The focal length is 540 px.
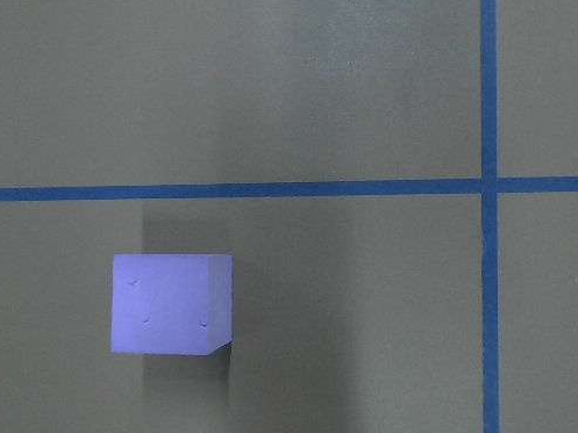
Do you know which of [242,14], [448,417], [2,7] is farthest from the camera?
[2,7]

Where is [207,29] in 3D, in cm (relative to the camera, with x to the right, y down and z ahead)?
(-5.9, -13.6, 39.3)

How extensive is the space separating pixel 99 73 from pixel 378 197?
22.6 cm

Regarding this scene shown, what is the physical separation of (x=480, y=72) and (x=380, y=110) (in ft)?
0.230

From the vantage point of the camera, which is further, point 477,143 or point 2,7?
point 2,7

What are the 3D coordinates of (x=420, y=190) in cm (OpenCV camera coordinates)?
(8.9, -1.7, 36.5)

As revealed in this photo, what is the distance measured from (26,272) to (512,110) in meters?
0.365

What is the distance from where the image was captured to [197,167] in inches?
15.23

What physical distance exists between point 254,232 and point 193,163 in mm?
67

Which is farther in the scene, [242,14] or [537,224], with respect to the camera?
[242,14]

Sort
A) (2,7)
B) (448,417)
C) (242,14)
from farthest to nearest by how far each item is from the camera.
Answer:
(2,7) > (242,14) > (448,417)

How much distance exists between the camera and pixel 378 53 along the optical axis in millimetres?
375

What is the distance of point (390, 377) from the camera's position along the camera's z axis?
1.176ft

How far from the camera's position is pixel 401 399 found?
14.03 inches

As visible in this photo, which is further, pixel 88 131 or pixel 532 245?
pixel 88 131

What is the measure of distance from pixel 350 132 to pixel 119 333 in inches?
7.94

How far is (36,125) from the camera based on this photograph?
406 mm

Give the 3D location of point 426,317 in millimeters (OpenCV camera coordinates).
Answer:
(92, 68, 358)

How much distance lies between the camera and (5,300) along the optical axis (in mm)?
400

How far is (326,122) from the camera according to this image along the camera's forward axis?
14.83 inches

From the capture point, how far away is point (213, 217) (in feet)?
1.255

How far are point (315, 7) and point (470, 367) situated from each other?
0.269 m

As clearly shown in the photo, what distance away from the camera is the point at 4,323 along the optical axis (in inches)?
15.69
